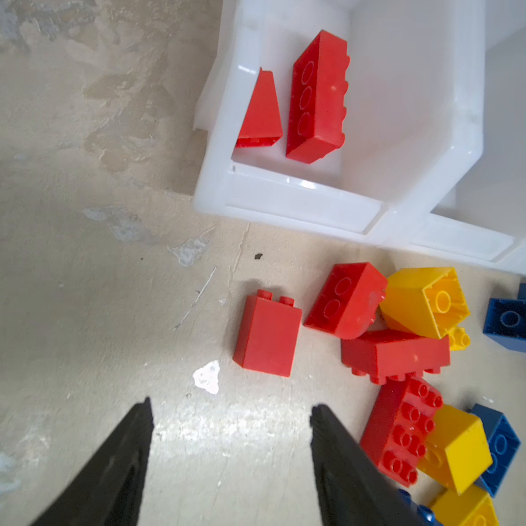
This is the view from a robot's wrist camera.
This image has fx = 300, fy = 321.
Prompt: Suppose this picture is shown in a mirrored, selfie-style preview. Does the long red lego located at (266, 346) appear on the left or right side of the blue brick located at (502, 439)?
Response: Right.

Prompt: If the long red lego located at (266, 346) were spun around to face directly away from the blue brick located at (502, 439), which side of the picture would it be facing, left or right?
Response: Left.

